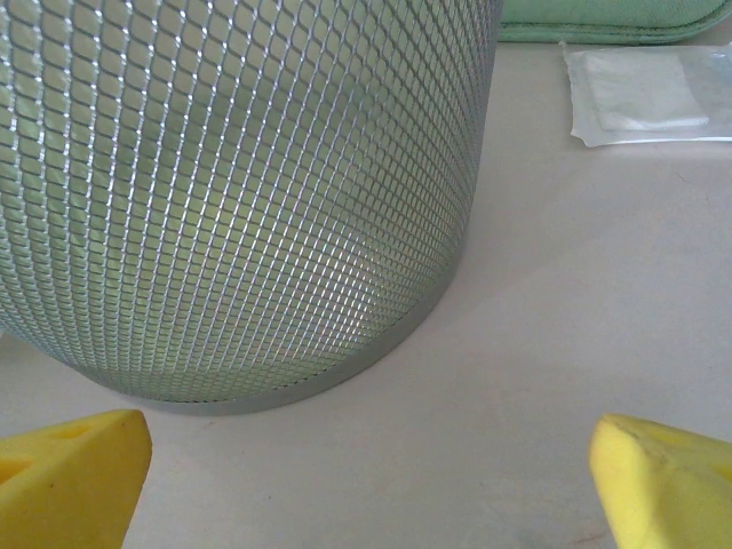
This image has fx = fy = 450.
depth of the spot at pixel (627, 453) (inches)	3.2
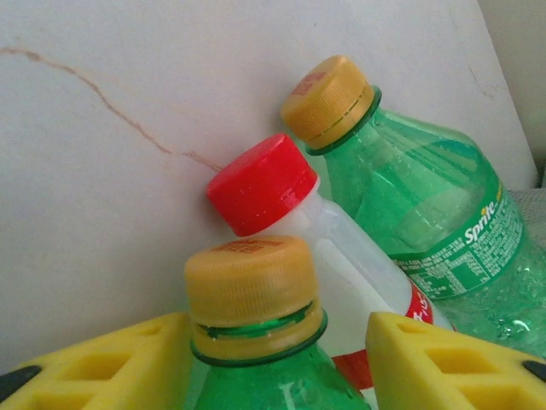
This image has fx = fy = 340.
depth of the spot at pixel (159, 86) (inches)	3.8
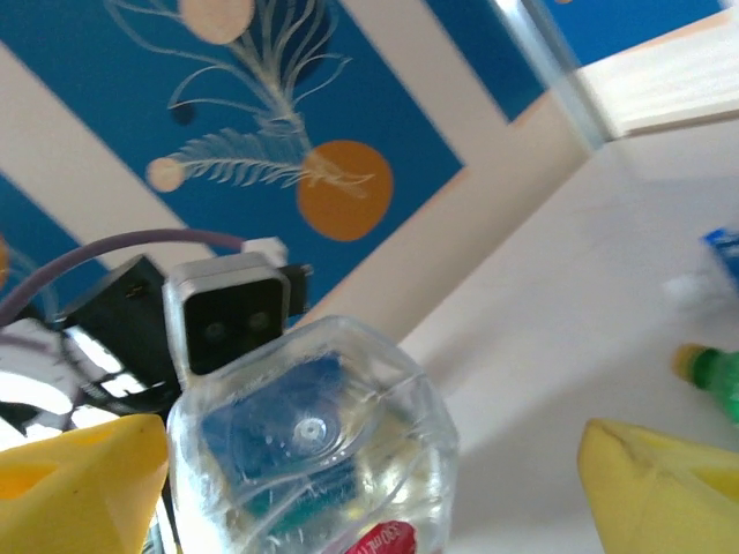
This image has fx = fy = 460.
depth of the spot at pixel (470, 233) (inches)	31.8
